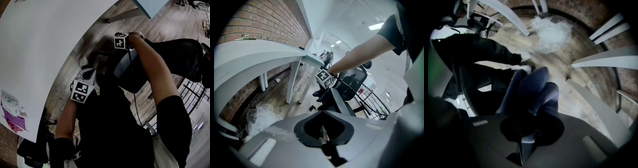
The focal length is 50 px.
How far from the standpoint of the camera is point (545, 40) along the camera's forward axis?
47.0cm

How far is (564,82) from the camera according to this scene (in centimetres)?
57.3

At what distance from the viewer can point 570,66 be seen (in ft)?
1.639

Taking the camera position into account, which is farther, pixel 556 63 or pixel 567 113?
pixel 567 113

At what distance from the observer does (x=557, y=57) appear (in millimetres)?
523

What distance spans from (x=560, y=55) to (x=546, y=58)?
171 millimetres

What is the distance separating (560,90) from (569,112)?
1.447 feet

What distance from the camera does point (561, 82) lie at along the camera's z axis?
586 mm

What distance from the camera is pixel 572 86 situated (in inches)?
14.82

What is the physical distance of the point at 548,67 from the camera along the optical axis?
0.594 m

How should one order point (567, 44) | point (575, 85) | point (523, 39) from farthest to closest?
point (523, 39)
point (567, 44)
point (575, 85)

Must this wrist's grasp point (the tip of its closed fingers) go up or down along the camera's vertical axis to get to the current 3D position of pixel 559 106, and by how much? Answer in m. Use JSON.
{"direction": "down", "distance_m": 0.310}

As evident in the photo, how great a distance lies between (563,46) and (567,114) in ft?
3.343

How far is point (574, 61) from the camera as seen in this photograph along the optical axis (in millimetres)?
440

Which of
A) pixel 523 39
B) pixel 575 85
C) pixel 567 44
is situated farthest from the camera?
pixel 523 39

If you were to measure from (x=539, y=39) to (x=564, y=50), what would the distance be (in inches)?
13.93

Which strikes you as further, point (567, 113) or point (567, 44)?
point (567, 113)

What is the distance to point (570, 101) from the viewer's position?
61.1cm

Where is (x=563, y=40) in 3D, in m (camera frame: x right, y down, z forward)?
(0.328, -0.482, 0.406)

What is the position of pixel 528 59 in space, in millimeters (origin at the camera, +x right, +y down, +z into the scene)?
(-73, -339, 637)

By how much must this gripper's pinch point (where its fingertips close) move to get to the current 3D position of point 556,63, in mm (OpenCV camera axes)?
(273, -297, 444)

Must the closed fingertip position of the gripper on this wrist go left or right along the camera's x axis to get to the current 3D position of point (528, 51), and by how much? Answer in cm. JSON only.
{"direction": "left", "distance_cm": 6.7}

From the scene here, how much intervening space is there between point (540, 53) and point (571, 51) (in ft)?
1.269

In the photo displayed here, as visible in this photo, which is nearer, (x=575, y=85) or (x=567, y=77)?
(x=575, y=85)

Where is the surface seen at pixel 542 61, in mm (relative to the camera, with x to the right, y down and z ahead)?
(107, -288, 591)

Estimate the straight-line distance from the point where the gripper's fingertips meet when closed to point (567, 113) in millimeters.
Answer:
925

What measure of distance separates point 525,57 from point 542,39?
316 millimetres
